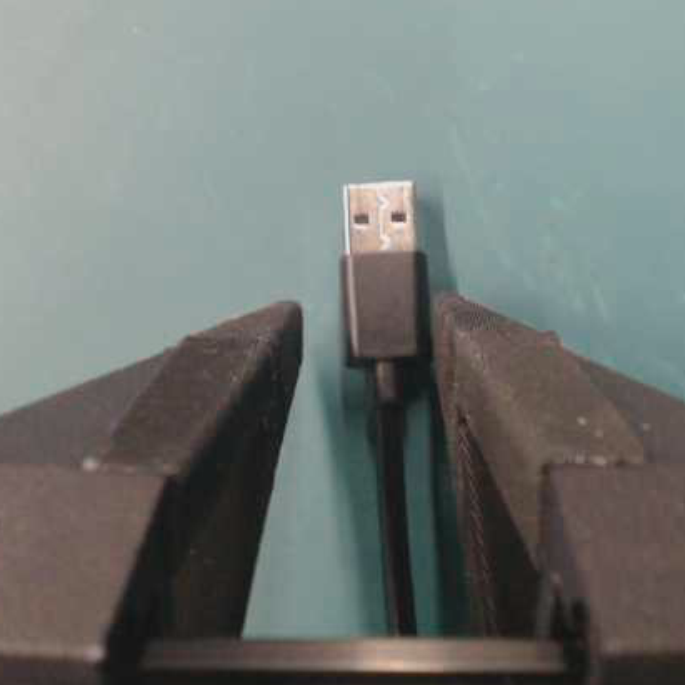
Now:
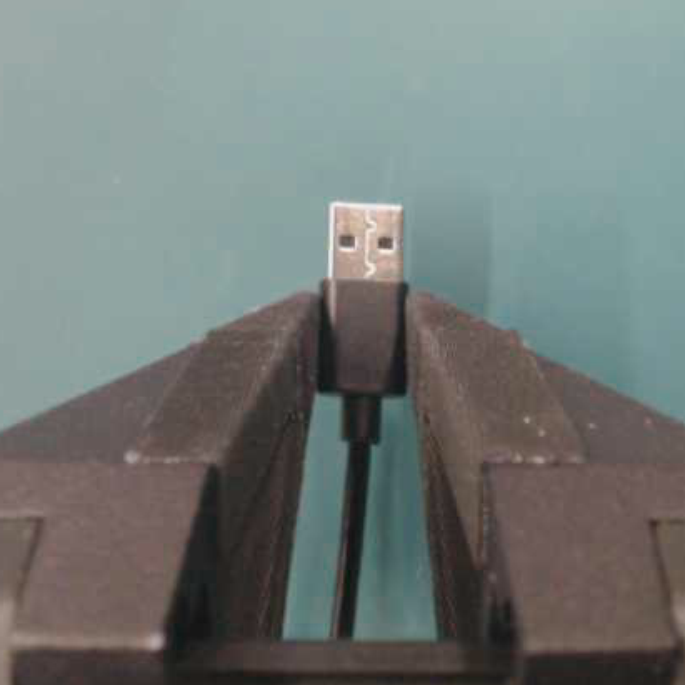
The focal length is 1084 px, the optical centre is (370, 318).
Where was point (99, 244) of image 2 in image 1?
[147, 66]
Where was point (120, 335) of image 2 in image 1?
[176, 134]
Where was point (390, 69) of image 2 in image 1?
out of view
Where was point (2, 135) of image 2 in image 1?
[54, 4]
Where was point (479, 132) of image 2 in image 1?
out of view
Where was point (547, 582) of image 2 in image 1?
on the gripper
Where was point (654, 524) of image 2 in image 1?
on the gripper
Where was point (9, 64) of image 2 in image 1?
out of view
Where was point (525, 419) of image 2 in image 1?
on the gripper
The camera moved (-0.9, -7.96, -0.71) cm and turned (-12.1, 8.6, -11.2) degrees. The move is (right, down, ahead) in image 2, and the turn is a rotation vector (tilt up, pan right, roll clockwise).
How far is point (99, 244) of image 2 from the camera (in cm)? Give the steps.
In image 1: (147, 66)
Lens distortion: small
With the camera's turn undone = (147, 66) rotated by (12.1, -8.6, 11.2) degrees = (30, -270)
Shift in y = -270 - 244 = -514 px
Pixels from centre = -270 - 318 = -588 px
Depth = (focal length * move down - pixels from centre * move ahead) / shift = (1084 * (-7.96) - (-588) * (-0.71)) / (-514) = (-8628.64 - 417.48) / (-514) = -9046.12 / (-514) = 17.6 cm
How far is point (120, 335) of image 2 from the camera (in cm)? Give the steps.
In image 1: (176, 134)
Lens distortion: small
With the camera's turn undone = (176, 134) rotated by (12.1, -8.6, 11.2) degrees = (52, -181)
Shift in y = -181 - 335 = -516 px
Pixels from centre = -181 - 318 = -499 px
Depth = (focal length * move down - pixels from centre * move ahead) / shift = (1084 * (-7.96) - (-499) * (-0.71)) / (-516) = (-8628.64 - 354.29) / (-516) = -8982.93 / (-516) = 17.4 cm
